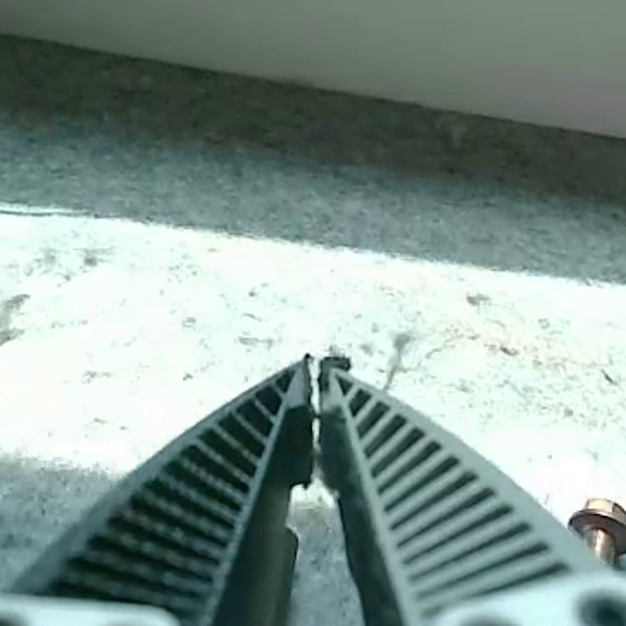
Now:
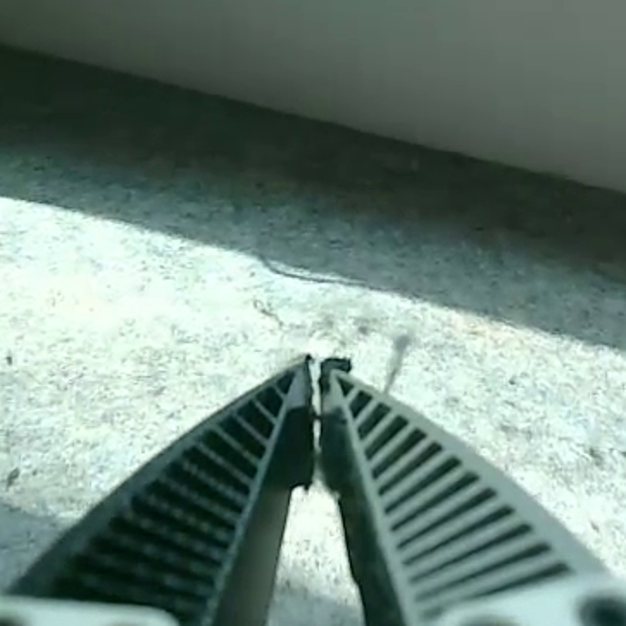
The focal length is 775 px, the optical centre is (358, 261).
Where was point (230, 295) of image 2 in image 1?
out of view
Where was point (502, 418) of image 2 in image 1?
[241, 331]
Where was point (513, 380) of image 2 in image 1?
[252, 292]
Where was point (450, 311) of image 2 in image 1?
[187, 230]
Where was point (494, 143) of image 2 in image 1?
[231, 54]
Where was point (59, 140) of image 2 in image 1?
out of view
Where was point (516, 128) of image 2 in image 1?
[251, 36]
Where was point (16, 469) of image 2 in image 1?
out of view
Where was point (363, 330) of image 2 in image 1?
[89, 261]
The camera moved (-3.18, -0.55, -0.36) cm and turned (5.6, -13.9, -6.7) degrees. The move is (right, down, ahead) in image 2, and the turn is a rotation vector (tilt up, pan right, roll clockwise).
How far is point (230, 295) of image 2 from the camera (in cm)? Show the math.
Same point in image 1: out of view, so can't triangulate
Depth ≈ 32.8 cm
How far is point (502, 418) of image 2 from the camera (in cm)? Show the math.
Same point in image 1: (241, 331)
Lens distortion: small
Corrected for the turn = (241, 331) rotated by (-5.6, 13.9, 6.7) degrees = (418, 404)
Disparity in x = 418 − 502 = -84 px
Pixels from centre = 418 − 358 = 60 px
Depth = (focal length × move right − pixels from centre × move ahead) / disparity = (775 × (-3.18) − 60 × (-0.36)) / (-84) = (-2464.5 − (-21.6)) / (-84) = -2442.9 / (-84) = 29.1 cm
